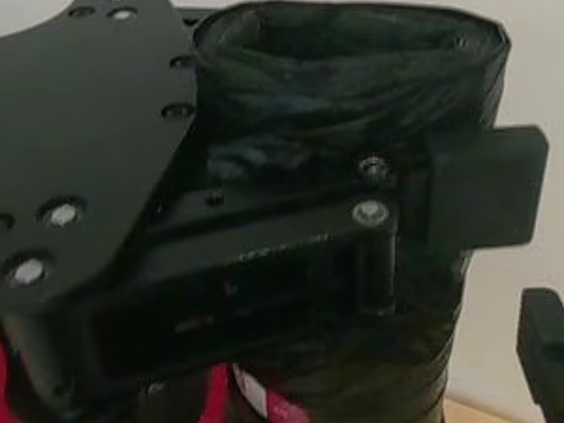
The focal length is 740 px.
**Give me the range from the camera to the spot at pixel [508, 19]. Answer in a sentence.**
The depth is 24.5 centimetres.

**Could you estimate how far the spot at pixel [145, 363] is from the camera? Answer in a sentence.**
It's 9.7 centimetres away.

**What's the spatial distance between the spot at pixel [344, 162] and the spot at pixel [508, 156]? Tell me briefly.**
2.4 centimetres

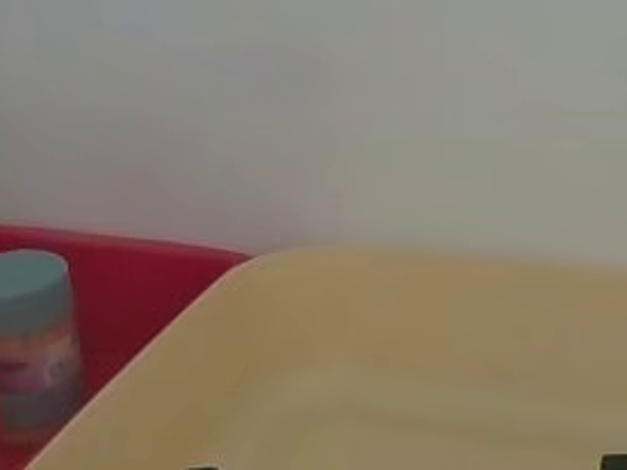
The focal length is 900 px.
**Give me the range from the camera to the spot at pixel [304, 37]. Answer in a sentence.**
The depth is 42.0 centimetres.

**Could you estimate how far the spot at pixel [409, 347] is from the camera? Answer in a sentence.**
It's 43.5 centimetres away.

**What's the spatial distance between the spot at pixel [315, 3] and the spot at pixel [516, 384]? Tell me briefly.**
19.7 centimetres

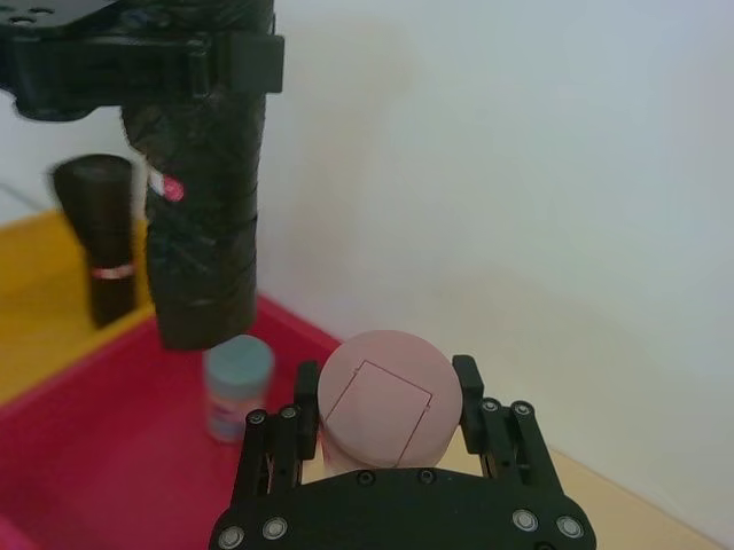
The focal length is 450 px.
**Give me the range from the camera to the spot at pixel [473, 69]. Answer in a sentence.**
The depth is 26.3 centimetres.

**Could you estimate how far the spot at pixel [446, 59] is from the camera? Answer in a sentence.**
It's 26.7 centimetres away.

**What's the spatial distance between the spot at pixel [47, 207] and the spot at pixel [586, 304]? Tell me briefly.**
57.0 centimetres

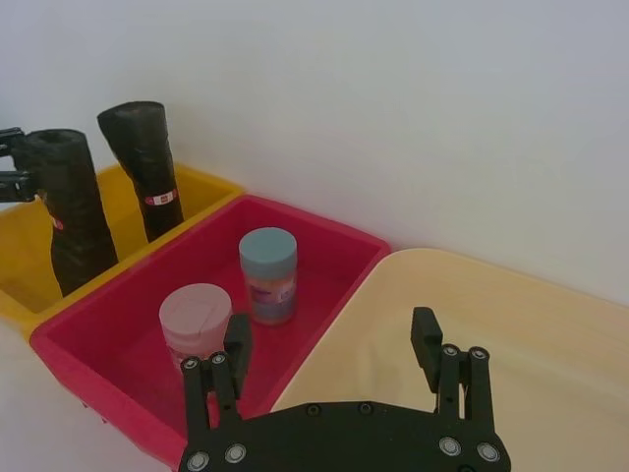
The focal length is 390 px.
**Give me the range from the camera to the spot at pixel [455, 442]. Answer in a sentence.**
The depth is 10.1 centimetres.

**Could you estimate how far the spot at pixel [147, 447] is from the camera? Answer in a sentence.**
It's 20.6 centimetres away.

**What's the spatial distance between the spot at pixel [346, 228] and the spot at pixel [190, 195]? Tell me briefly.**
20.6 centimetres

